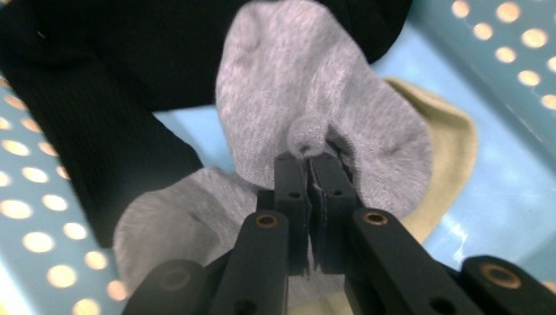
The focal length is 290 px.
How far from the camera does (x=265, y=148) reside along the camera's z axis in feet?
0.373

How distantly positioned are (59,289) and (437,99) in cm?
17.5

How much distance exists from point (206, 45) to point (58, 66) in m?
0.079

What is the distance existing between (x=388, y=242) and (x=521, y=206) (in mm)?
133

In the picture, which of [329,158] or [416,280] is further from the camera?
[329,158]

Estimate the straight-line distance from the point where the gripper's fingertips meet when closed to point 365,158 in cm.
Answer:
2.7

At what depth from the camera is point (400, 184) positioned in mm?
111

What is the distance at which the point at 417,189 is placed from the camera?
0.111 meters

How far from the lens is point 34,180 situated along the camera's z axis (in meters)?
0.117

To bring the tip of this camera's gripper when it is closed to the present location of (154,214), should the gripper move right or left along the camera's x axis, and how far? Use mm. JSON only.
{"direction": "left", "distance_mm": 65}

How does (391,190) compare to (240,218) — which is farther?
(240,218)

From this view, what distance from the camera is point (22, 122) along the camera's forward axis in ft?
0.436

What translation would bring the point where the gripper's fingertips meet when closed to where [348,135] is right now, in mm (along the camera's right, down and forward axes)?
(19, -15, 0)

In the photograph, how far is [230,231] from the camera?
149 millimetres

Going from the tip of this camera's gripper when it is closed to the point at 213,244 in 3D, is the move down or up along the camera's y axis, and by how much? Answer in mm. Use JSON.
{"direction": "down", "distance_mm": 37}

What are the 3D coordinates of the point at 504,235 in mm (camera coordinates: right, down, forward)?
(117, 41, 147)

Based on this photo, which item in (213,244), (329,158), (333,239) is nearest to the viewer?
(333,239)

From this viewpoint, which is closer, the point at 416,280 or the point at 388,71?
the point at 416,280

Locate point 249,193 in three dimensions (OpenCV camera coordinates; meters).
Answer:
(-0.013, 0.017, 0.131)

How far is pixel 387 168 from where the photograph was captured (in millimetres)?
114

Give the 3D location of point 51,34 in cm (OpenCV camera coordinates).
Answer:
(-11.6, -6.3, 14.6)

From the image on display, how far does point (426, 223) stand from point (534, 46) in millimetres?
88

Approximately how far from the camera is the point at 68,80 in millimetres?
153

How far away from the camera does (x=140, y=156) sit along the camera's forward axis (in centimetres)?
15.1

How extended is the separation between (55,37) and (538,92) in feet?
0.780

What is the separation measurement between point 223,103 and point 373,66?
89mm

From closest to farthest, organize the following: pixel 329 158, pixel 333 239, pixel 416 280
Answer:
pixel 416 280
pixel 333 239
pixel 329 158
